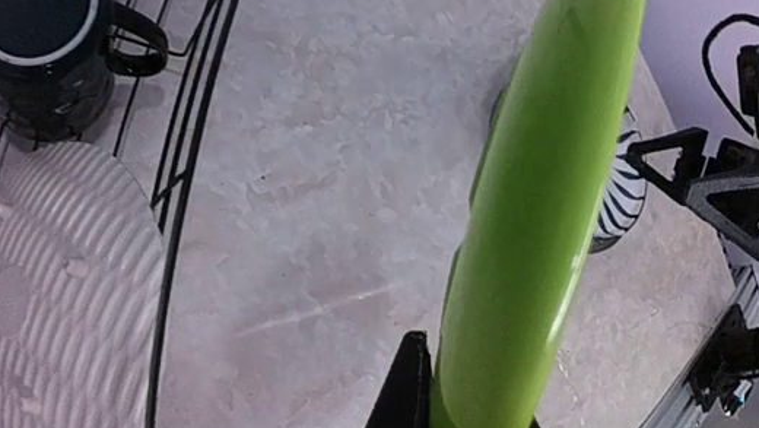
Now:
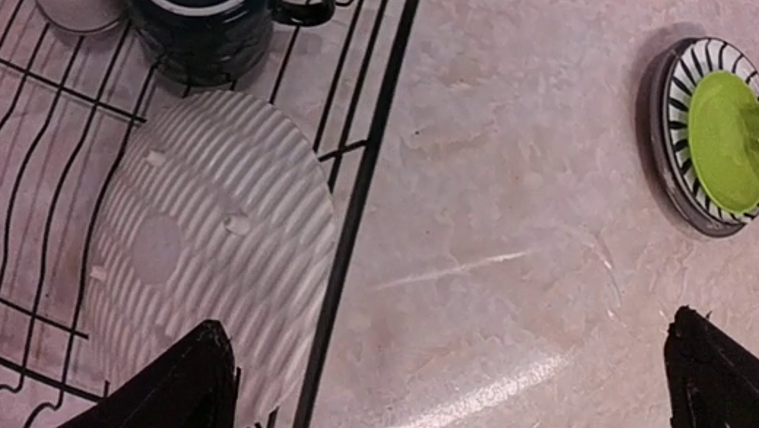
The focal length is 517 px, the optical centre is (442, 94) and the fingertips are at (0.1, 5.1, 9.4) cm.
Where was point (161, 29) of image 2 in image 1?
[2, 82]
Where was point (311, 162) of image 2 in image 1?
[142, 204]
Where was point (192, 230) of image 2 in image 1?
[38, 278]
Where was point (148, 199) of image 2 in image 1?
[0, 251]
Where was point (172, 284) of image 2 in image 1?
[25, 332]
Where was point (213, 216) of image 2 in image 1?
[55, 263]
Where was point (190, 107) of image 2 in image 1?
[36, 160]
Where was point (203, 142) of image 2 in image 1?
[46, 192]
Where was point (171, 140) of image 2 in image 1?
[18, 193]
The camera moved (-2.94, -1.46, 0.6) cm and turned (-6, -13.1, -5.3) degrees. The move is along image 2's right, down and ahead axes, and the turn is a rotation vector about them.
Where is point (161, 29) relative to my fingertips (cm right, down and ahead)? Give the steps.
Match in image 1: (2, 82)
Lens distortion: too large to triangulate
Depth ≈ 21.1 cm
Right of the camera ≈ -12.8 cm
Down from the camera ≈ -3.0 cm
From the fingertips = (right, down, depth) − fingertips = (-12.8, -3.0, 21.1) − (0.1, 5.1, 9.4) = (-12.9, -8.1, 11.7) cm
Would the fingertips close on that exact spot? no
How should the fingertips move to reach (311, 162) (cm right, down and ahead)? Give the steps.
Match in image 1: (142, 204)
Lens distortion: too large to triangulate
Depth ≈ 22.0 cm
Right of the camera ≈ -5.7 cm
Down from the camera ≈ 3.0 cm
From the fingertips = (right, down, depth) − fingertips = (-5.7, 3.0, 22.0) − (0.1, 5.1, 9.4) = (-5.8, -2.1, 12.6) cm
Would the fingertips close on that exact spot? no
